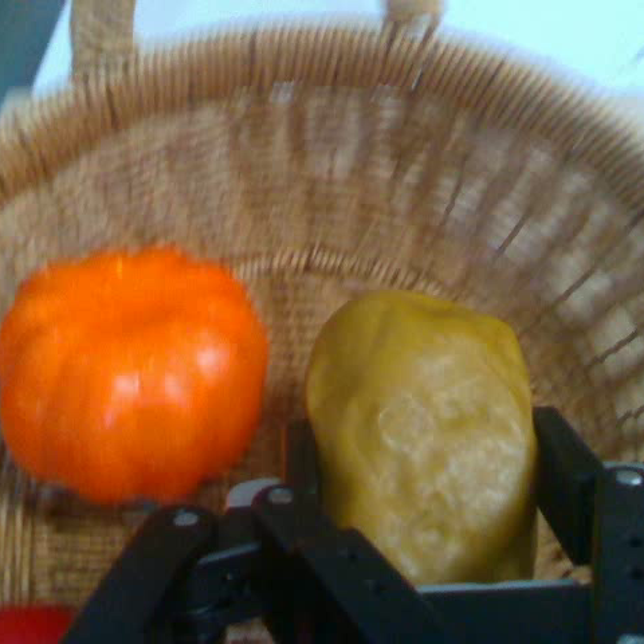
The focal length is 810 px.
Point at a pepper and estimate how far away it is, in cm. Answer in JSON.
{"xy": [420, 395], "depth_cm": 16.9}
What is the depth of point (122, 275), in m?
0.243
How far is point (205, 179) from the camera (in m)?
0.279
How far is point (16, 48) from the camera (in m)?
0.348
